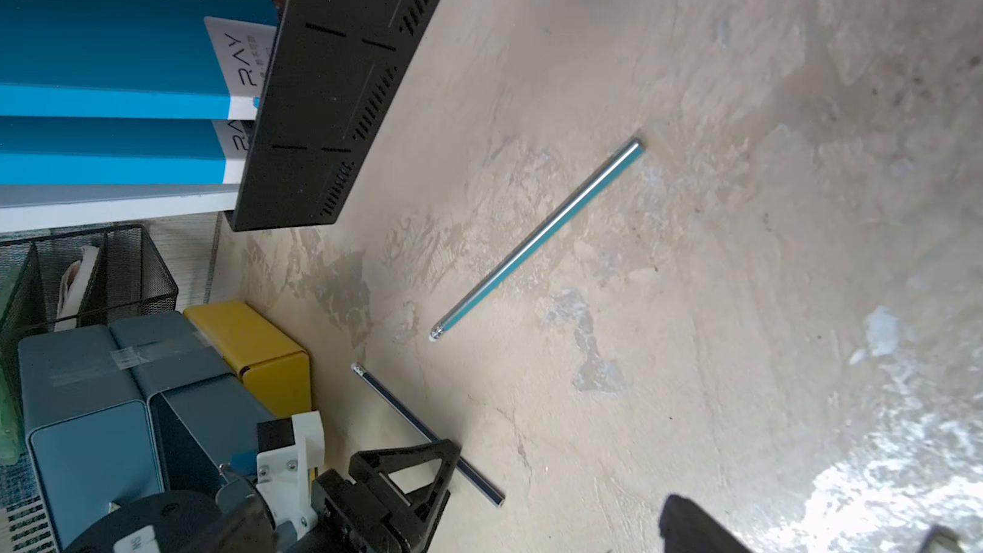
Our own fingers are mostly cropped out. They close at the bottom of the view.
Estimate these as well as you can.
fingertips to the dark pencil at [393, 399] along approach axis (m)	0.226
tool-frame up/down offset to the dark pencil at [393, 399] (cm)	15.8 down
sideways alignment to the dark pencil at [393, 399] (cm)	6.7 left
